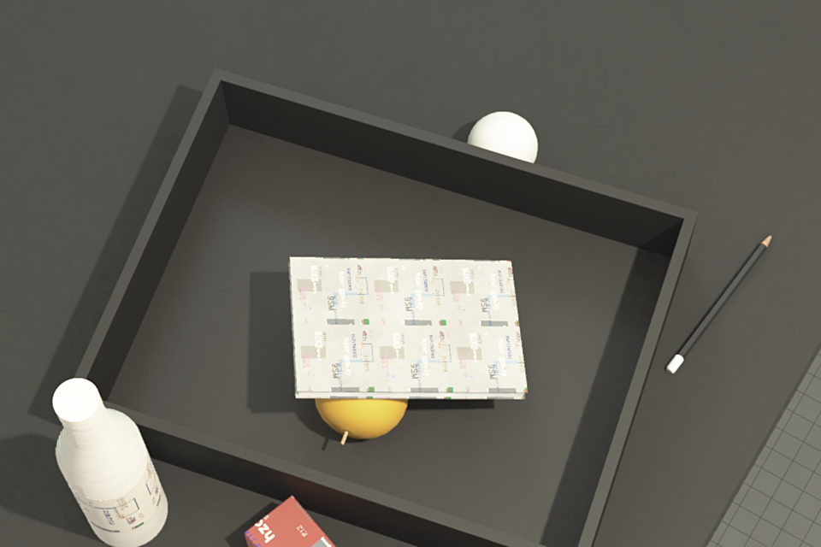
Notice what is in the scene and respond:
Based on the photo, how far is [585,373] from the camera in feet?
4.95

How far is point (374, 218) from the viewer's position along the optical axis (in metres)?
1.57

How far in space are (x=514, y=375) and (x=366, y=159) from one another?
0.807 ft

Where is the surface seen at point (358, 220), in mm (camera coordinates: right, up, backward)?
(-42, 43, -1570)

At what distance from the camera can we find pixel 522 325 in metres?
1.53

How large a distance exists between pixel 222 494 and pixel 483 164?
326mm

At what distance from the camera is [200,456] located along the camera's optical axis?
4.729 feet

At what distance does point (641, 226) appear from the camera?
4.986 feet

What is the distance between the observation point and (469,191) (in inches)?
61.76

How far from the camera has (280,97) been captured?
1536 mm

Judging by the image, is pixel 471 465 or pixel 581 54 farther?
pixel 581 54

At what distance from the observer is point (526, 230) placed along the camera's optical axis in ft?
5.13

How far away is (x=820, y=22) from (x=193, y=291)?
0.58m

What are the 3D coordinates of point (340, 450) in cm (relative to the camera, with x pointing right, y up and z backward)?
(-5.3, -13.6, -148.6)

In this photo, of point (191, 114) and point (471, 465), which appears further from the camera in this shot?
point (191, 114)

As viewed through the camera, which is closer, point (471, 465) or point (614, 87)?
point (471, 465)

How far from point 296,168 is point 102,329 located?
0.23 meters
